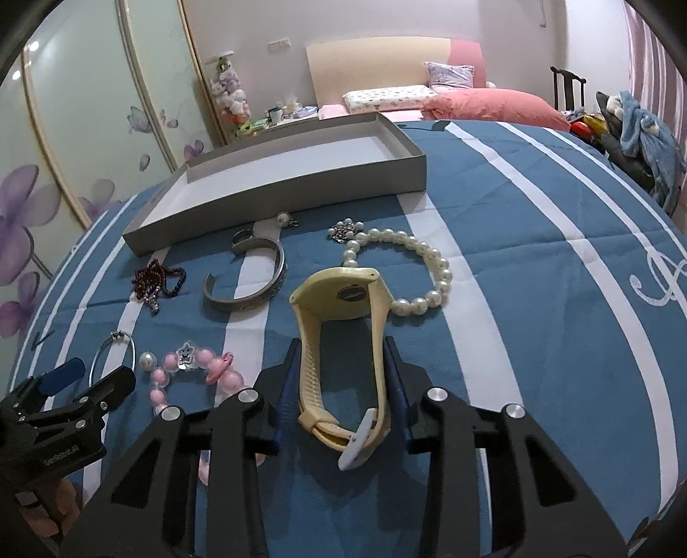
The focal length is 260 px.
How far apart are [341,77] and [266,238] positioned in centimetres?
210.4

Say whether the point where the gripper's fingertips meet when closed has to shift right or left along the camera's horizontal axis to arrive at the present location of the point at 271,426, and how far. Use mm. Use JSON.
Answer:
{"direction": "left", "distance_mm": 22}

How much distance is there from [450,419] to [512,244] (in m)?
0.151

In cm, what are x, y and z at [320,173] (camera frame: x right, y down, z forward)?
(-1.8, -8.5, 20.2)

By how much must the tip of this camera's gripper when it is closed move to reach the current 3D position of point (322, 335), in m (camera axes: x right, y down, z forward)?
(-0.012, -0.005, 0.012)

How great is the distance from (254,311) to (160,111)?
5.650 feet

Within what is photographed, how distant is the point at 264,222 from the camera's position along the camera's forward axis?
0.750 ft

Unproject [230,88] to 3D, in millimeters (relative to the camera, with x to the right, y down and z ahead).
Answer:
(-856, -1446, 1493)

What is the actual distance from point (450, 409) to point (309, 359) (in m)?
0.069

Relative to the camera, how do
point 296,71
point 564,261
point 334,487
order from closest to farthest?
point 334,487, point 564,261, point 296,71

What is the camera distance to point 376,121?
0.342 meters

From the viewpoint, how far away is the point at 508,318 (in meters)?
0.127

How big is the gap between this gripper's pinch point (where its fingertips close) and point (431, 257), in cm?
8.0

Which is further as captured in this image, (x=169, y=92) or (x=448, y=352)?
(x=169, y=92)

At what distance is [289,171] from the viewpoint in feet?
0.985

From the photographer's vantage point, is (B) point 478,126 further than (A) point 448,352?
Yes

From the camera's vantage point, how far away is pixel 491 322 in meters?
0.127

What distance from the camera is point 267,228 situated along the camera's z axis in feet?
0.725

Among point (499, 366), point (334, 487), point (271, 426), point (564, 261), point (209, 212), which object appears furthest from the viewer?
point (209, 212)

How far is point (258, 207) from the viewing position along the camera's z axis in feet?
0.722

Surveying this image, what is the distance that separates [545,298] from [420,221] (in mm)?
108

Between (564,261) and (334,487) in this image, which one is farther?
(564,261)

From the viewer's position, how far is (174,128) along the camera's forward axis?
48.54 inches

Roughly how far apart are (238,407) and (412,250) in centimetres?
14.3

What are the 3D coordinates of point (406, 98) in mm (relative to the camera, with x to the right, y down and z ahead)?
(423, -1198, 1428)

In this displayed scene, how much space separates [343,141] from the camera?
1.133 ft

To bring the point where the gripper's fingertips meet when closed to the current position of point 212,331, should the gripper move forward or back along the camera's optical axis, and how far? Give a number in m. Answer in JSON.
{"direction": "forward", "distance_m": 0.025}
